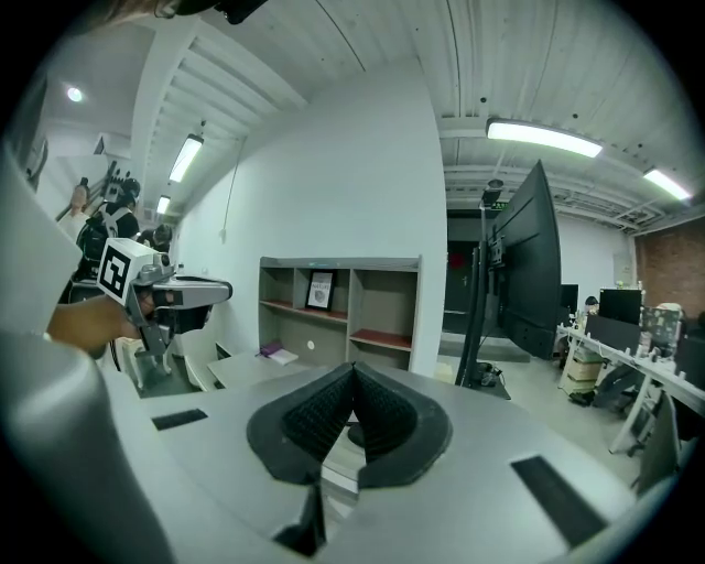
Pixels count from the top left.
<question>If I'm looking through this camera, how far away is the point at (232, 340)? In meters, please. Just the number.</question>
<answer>1.331</answer>
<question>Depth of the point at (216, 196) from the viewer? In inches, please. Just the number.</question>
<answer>64.6</answer>
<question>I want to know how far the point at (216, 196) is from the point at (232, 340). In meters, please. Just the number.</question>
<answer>1.798</answer>
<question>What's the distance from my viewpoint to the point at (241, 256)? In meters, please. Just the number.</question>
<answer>1.250</answer>
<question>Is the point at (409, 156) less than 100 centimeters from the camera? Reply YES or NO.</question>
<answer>YES</answer>
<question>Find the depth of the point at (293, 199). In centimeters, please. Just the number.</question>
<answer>97.8</answer>
